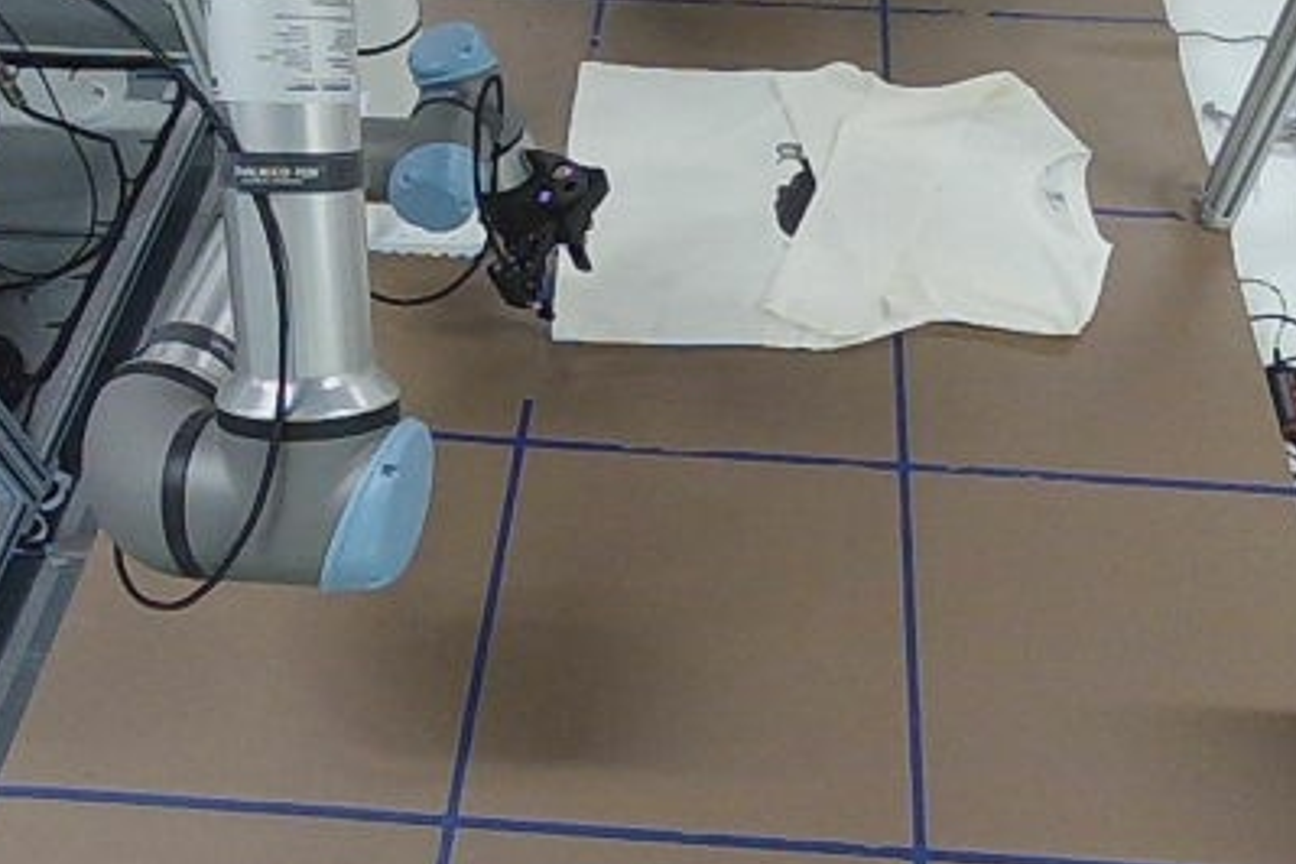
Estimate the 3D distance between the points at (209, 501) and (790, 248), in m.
0.83
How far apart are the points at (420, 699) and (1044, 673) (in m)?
0.57
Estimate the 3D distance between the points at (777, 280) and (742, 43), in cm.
45.3
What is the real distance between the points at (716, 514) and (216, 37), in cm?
66.5
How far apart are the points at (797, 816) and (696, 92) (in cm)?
98.1
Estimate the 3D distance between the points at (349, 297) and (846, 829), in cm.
60.3
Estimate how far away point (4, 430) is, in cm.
202.2
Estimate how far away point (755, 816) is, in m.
1.03
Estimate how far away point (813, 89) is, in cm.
157.5
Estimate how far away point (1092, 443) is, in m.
1.26
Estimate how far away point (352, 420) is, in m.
0.74
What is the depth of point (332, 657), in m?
1.11
